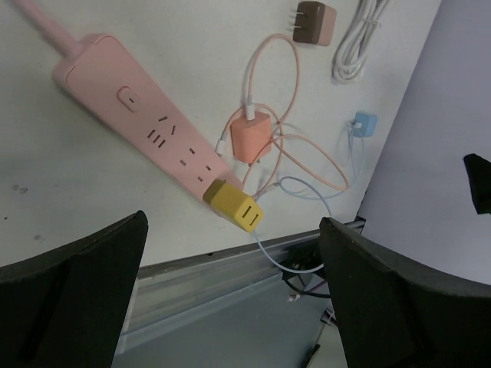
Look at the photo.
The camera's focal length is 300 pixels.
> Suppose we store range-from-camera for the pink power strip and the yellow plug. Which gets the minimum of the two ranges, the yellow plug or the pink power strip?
the pink power strip
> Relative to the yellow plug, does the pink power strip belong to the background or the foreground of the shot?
the foreground
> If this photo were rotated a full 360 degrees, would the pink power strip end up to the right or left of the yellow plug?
left
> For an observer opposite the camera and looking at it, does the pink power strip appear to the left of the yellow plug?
no
